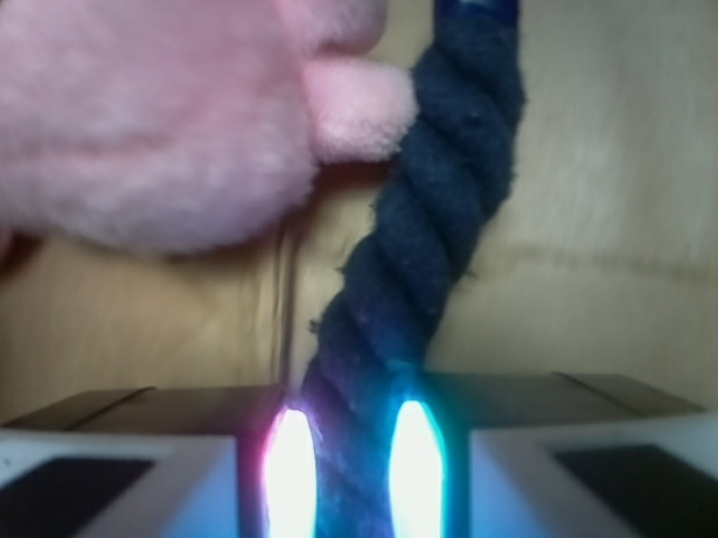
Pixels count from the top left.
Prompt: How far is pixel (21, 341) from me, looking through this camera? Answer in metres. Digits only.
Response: 0.075

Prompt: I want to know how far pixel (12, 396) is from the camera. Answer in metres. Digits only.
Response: 0.074

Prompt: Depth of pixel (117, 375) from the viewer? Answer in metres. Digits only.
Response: 0.071

